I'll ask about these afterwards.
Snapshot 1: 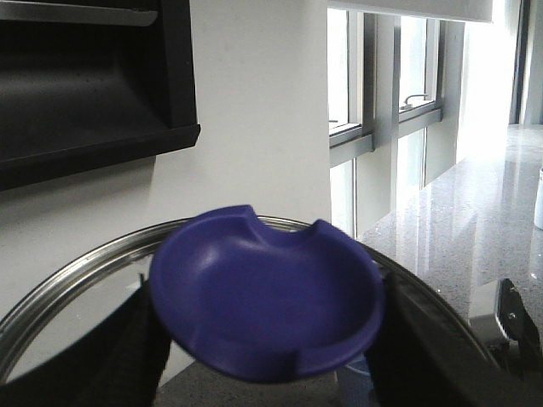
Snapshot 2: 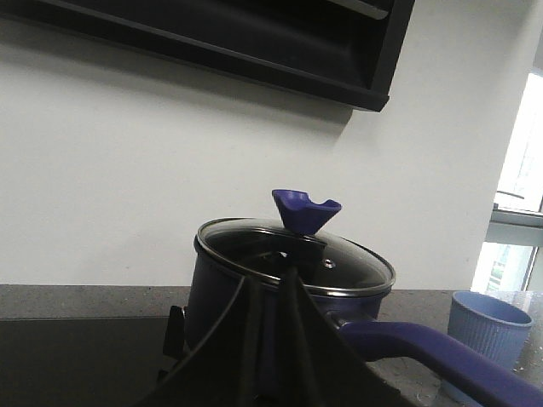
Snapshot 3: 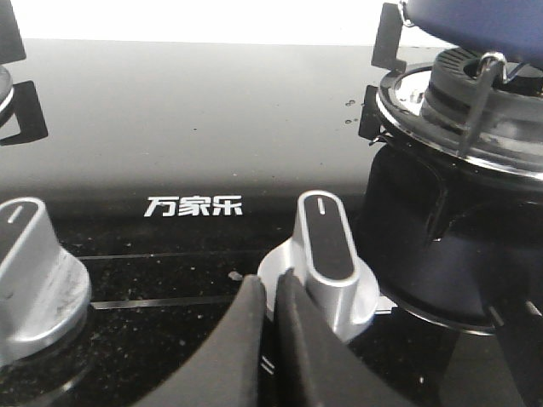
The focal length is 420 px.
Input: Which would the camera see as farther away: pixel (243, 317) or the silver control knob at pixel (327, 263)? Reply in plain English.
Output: The silver control knob at pixel (327, 263) is more distant.
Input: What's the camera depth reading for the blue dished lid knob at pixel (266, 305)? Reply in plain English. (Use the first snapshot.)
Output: Estimated at 0.110 meters.
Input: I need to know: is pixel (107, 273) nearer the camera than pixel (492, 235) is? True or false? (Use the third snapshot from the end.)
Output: true
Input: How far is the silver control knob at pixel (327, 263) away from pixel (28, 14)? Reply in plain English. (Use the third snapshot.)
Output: Estimated: 0.524 meters.
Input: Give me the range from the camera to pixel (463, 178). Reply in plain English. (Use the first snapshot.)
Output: Approximately 1.332 meters.
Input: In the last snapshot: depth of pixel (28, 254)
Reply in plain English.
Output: It's 0.137 meters away.
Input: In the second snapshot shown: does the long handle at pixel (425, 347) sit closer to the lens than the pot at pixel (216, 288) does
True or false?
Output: true
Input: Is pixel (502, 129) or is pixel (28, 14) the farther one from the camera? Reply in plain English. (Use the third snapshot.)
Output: Pixel (28, 14), it's more distant.
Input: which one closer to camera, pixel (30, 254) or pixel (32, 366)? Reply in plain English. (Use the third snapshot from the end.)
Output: Pretty sure it's pixel (32, 366).
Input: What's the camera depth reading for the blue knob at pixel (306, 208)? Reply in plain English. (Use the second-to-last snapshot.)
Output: Estimated at 0.341 meters.
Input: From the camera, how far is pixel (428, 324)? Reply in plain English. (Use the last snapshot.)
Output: About 0.161 meters.
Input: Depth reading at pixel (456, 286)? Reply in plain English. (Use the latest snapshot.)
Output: I'd estimate 0.177 meters.
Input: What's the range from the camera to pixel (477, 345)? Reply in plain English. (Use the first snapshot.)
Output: I'd estimate 0.166 meters.
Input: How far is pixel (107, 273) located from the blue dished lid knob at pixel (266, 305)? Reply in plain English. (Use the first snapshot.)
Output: The distance is about 0.087 meters.
